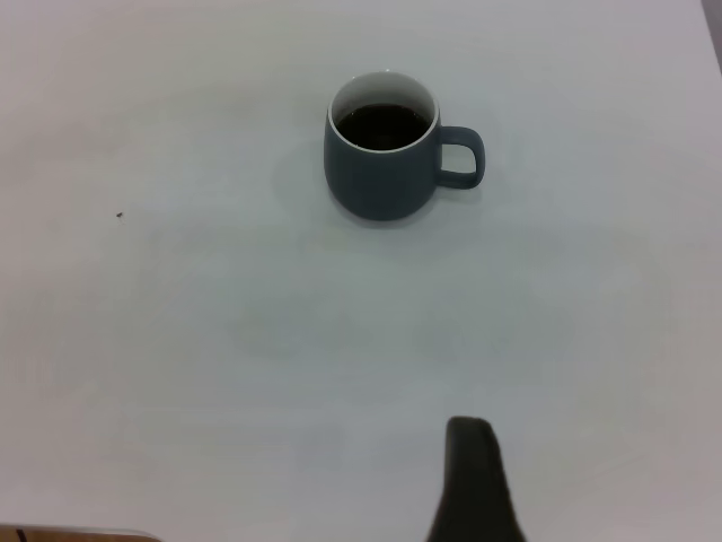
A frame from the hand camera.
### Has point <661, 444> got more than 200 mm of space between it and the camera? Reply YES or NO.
YES

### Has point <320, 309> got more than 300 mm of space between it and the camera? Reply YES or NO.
YES

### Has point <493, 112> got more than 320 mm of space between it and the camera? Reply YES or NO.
YES

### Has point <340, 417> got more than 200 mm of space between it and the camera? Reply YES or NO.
YES

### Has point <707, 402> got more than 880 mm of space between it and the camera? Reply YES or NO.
NO

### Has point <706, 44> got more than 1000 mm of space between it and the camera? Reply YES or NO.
NO

